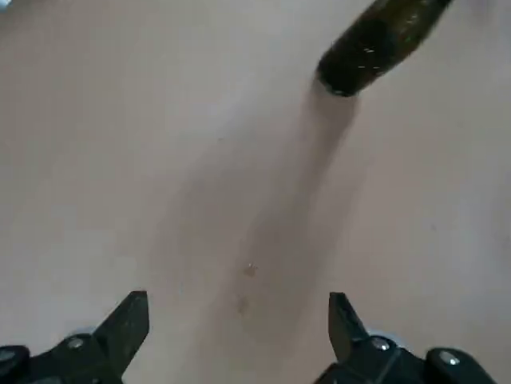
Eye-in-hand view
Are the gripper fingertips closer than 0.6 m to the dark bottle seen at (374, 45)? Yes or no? Yes.
